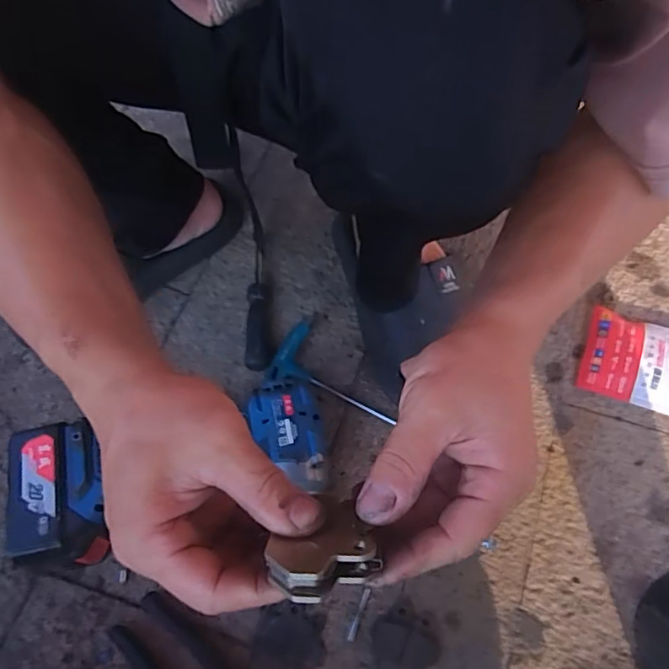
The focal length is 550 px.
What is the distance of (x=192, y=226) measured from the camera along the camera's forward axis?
0.594 m

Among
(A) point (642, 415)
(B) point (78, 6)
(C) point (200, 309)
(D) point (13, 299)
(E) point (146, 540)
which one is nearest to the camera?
(E) point (146, 540)

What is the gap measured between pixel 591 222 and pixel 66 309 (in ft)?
0.866

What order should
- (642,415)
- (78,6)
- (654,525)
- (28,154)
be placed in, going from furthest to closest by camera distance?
(642,415), (654,525), (78,6), (28,154)

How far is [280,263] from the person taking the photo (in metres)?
0.626

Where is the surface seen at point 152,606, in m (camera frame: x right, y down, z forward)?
(-0.154, 0.231, 0.463)

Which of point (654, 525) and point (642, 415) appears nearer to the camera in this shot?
point (654, 525)

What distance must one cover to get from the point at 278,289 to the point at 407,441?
0.395 metres

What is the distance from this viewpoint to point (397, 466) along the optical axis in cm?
23.1

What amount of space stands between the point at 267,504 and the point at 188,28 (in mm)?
350

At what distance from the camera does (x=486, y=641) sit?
435 mm

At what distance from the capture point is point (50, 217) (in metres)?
0.294

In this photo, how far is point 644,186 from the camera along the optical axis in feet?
0.983

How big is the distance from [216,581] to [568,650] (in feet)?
1.176

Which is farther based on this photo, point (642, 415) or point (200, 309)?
point (200, 309)

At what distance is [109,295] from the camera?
11.25 inches

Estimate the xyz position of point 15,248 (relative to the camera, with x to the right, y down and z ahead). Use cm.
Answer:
(-15.0, -3.9, 27.9)

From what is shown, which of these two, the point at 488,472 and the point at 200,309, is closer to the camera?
the point at 488,472

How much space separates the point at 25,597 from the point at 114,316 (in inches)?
13.23

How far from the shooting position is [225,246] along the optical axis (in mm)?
640

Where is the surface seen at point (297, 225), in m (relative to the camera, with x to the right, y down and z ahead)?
(-0.040, -0.123, 0.653)

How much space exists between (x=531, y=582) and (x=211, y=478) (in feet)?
1.160

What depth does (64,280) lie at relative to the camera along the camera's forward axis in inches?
10.90
